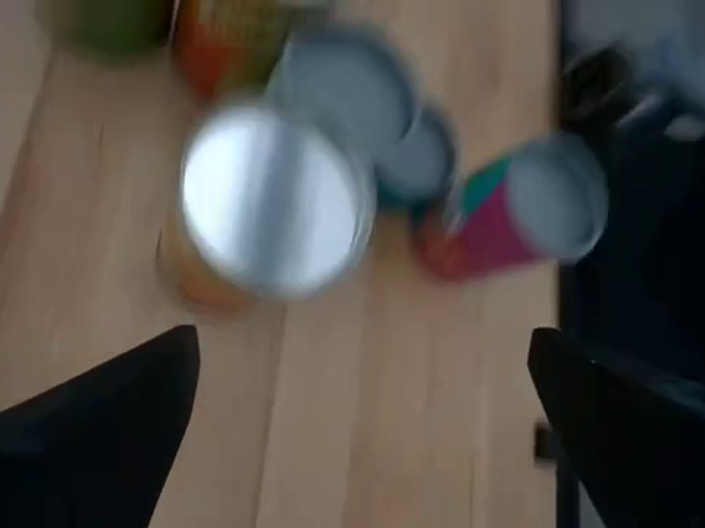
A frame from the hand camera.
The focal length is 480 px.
At what distance from the camera does the surface at (479, 365) appear, in cm? 31
Is it the surface at (409, 204) or the surface at (657, 197) that's farther from the camera? surface at (657, 197)
Give a pixel on a silver-topped can, and its distance along the optical axis in cm. (275, 198), 16 centimetres
